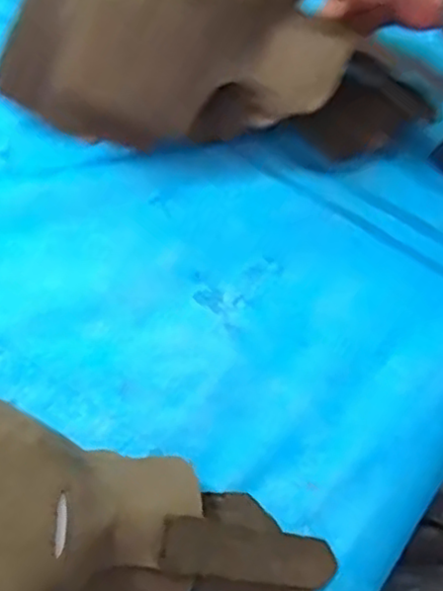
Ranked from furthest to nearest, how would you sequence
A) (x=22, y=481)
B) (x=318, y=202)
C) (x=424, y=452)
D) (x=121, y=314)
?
(x=318, y=202)
(x=121, y=314)
(x=424, y=452)
(x=22, y=481)

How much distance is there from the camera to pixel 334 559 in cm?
34.4

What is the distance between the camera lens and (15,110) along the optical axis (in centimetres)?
49.7

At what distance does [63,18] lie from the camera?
1.465 feet

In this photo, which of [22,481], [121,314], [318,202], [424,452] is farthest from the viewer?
[318,202]

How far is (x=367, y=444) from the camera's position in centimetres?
38.2

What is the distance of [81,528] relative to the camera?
29.4cm

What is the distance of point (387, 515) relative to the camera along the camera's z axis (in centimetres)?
36.5

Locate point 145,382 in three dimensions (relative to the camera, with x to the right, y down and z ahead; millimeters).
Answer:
(-44, 52, 404)

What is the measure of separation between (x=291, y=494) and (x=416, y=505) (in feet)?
0.23

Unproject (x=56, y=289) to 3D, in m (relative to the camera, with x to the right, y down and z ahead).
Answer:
(-0.100, -0.001, 0.436)

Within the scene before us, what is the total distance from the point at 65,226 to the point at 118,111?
7.6 cm

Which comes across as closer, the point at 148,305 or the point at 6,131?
the point at 148,305

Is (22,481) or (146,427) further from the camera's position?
(146,427)

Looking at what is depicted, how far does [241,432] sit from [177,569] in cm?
9.9

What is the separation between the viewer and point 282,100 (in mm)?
458

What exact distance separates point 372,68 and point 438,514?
1.054 ft

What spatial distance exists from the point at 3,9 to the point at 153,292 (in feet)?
0.85

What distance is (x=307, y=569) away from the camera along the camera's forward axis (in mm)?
338

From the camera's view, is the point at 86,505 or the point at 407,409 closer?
the point at 86,505

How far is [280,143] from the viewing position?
491 millimetres

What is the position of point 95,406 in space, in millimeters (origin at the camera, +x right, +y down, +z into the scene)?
(-72, 65, 396)

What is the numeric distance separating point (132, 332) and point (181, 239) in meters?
0.07
